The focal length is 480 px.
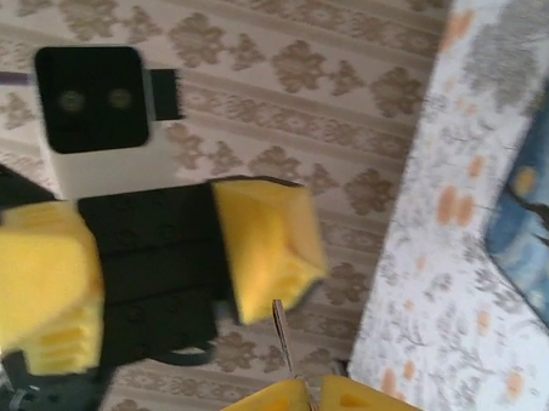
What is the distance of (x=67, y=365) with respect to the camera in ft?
0.48

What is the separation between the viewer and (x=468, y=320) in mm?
359

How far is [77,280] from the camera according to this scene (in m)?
0.12

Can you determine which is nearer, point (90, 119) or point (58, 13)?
point (90, 119)

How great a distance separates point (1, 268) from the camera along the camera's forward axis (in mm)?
122

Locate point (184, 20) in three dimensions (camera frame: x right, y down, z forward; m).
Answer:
(-0.114, -0.236, 0.618)

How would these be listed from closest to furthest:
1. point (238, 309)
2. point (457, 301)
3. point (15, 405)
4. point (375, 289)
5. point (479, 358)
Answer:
point (238, 309) < point (15, 405) < point (479, 358) < point (457, 301) < point (375, 289)

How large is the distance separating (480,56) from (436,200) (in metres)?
0.14

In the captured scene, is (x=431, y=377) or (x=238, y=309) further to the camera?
(x=431, y=377)

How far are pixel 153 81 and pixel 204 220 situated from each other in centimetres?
6.2

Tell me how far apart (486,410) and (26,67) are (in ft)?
2.10

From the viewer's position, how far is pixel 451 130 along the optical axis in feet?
1.55

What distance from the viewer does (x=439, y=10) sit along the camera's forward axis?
24.38 inches

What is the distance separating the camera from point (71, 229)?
0.414ft

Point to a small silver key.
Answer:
[283,335]

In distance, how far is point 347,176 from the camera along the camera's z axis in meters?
0.66

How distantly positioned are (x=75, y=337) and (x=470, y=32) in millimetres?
480

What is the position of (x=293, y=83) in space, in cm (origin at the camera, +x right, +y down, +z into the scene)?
(2.6, -16.3, 63.6)
